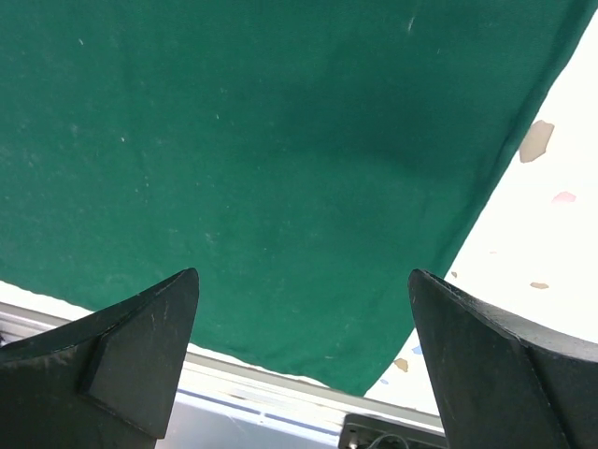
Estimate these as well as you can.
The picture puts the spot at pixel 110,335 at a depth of 82 mm.
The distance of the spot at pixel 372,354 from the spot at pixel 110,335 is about 220 mm.
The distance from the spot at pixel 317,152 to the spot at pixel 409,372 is 199 mm.
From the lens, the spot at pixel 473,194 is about 176 mm away.
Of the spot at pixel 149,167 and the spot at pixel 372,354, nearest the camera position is the spot at pixel 149,167.
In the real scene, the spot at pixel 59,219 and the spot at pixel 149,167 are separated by 101 mm, point to point.
